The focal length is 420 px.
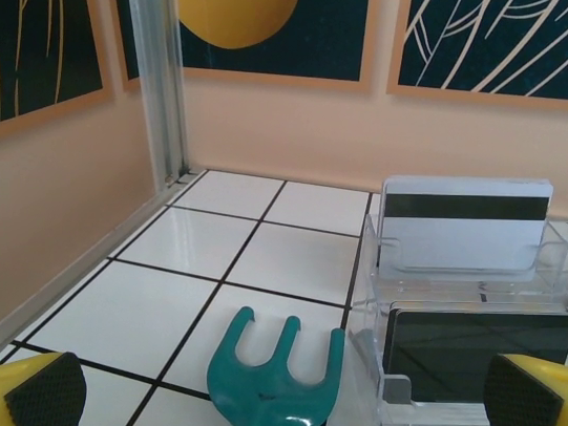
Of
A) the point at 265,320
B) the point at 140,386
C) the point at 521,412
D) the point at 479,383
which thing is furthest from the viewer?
the point at 265,320

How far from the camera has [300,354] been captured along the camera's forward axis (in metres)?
0.263

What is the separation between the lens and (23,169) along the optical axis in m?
0.339

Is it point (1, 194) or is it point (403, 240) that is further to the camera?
point (1, 194)

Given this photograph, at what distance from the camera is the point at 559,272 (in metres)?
0.208

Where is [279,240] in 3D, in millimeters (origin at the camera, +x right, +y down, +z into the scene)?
(-4, 26, 381)

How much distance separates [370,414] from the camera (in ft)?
0.712

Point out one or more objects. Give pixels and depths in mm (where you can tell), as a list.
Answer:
- clear plastic box (469, 409)
- credit cards (463, 228): 213 mm
- teal rake (276, 383): 217 mm

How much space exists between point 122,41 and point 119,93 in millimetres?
55

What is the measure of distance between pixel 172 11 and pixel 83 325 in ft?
1.196

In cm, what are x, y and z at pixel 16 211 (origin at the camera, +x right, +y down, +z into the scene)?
(-21.8, -0.1, 33.2)

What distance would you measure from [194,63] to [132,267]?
0.918 ft

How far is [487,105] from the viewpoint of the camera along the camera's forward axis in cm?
43.7

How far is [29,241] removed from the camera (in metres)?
0.345

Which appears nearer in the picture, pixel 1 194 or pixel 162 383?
pixel 162 383

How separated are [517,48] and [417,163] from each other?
147mm

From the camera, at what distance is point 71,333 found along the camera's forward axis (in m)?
0.273

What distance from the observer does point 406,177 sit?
0.707 ft
